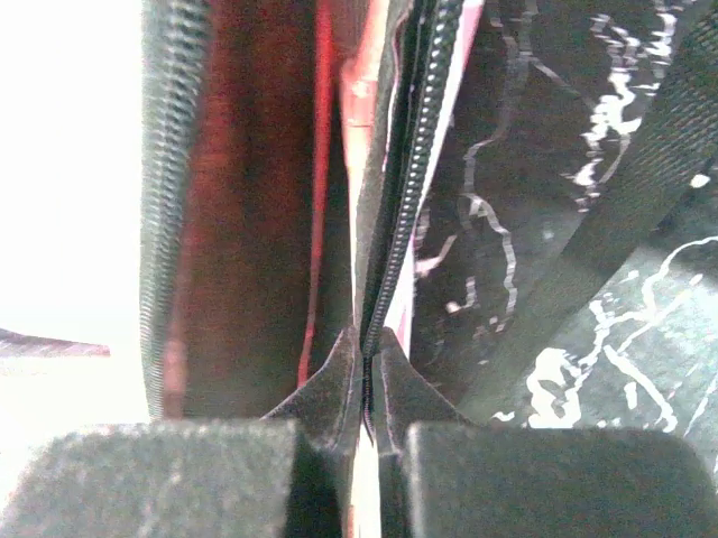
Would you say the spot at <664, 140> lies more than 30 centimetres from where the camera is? no
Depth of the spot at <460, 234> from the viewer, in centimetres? 23.1 centimetres
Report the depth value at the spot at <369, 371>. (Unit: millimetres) 107 millimetres
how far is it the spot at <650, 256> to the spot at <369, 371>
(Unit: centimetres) 12.2 centimetres
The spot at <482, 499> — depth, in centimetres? 3.0 centimetres
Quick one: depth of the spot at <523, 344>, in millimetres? 224 millimetres
